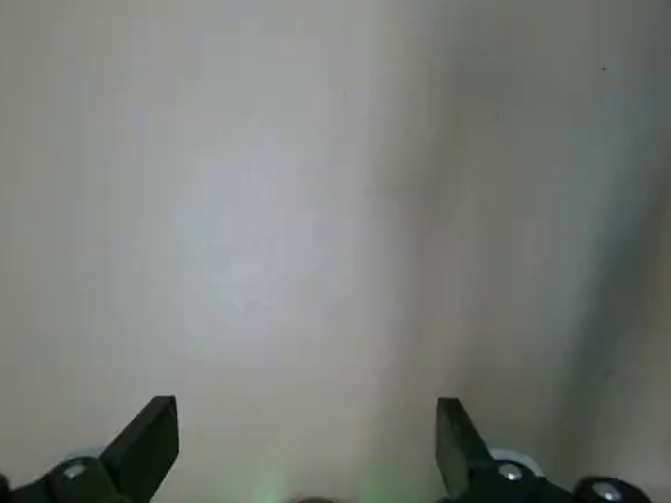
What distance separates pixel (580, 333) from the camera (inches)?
About 23.2 inches
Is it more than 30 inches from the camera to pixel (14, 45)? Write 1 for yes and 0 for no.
0
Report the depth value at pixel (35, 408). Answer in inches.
About 24.5 inches
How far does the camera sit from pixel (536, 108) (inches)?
About 20.7 inches
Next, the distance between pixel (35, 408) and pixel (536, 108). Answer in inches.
About 30.9 inches
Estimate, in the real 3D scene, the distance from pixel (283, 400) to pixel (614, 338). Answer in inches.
About 18.2 inches
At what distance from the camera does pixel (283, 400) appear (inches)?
About 24.2 inches
